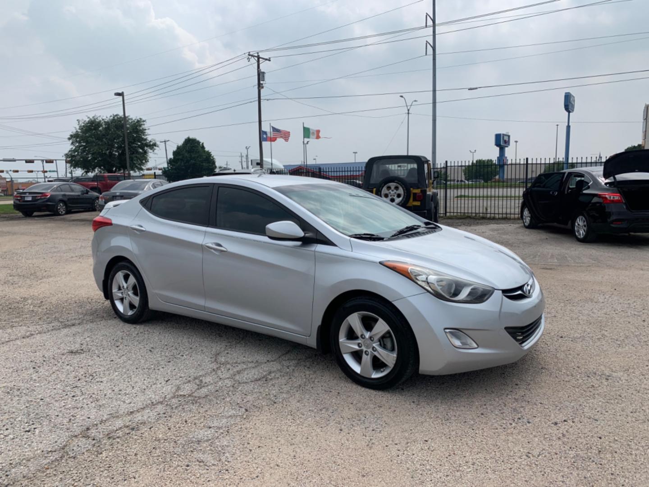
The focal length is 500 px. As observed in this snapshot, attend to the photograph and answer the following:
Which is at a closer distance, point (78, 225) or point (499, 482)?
point (499, 482)

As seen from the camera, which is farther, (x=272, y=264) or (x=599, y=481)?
(x=272, y=264)

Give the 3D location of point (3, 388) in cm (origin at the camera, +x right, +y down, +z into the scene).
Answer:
(-235, 106, 367)

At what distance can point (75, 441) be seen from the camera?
9.64 feet

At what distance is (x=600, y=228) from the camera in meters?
9.44

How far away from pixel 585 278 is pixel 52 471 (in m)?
6.62

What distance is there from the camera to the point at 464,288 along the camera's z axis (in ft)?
10.8

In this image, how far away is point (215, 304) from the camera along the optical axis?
4.34m

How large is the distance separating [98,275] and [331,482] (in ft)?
12.5

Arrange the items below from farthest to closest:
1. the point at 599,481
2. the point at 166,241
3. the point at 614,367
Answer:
the point at 166,241, the point at 614,367, the point at 599,481

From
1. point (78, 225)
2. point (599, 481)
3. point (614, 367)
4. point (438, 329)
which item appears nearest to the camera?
point (599, 481)

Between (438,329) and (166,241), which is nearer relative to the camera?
(438,329)

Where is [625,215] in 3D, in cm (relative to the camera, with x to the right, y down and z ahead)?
(541, -50, 902)

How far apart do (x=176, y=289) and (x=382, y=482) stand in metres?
2.78

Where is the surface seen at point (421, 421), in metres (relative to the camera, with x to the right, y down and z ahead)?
(0.60, 1.11, 3.12)

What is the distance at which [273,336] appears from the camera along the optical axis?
13.6ft

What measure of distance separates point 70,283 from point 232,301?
165 inches

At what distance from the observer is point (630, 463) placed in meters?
2.62

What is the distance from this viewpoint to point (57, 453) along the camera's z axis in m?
2.82

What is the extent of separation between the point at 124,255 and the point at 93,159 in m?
45.4

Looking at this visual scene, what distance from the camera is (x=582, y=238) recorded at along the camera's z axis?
10.0 meters

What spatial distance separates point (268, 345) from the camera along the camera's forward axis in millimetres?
4461

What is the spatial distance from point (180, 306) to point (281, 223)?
5.00 ft
